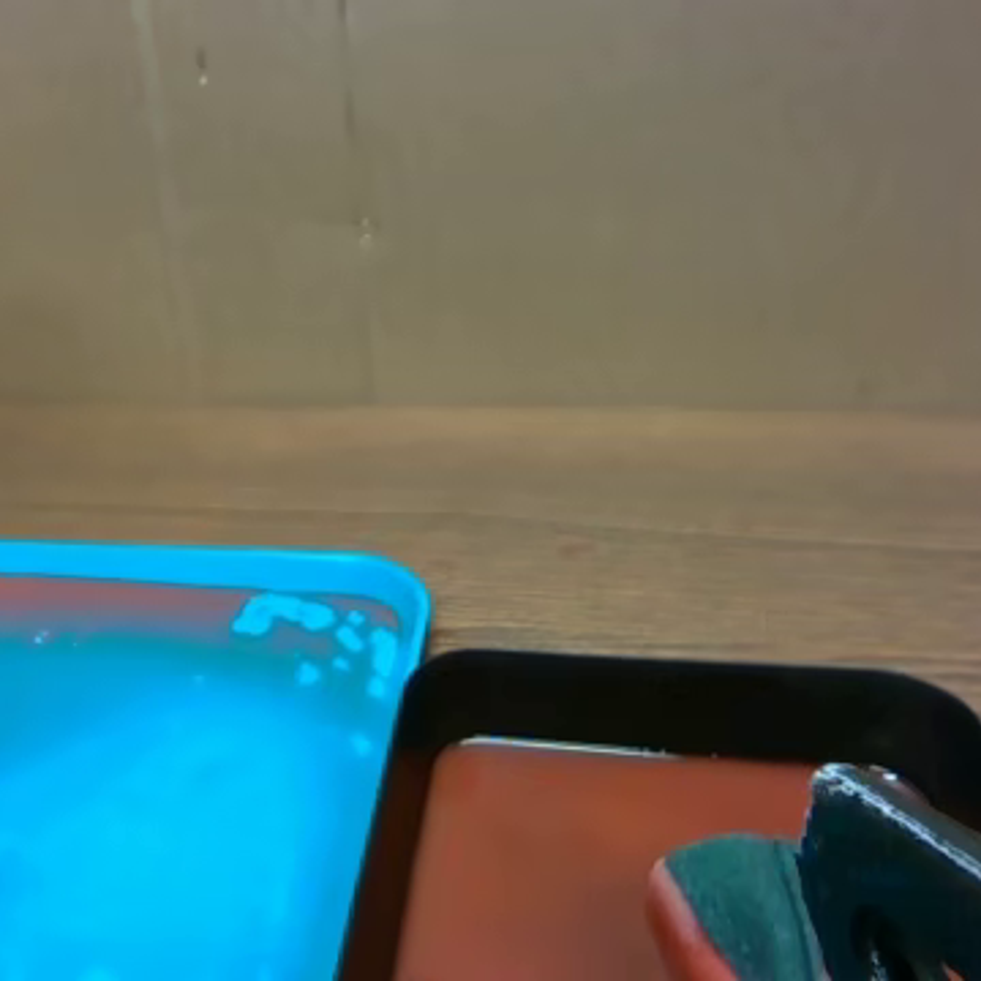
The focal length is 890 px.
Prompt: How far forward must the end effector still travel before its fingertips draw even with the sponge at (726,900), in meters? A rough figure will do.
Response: 0.10

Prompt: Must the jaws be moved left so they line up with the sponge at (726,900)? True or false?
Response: False

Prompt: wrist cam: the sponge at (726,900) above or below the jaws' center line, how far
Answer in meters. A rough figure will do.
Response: 0.14 down

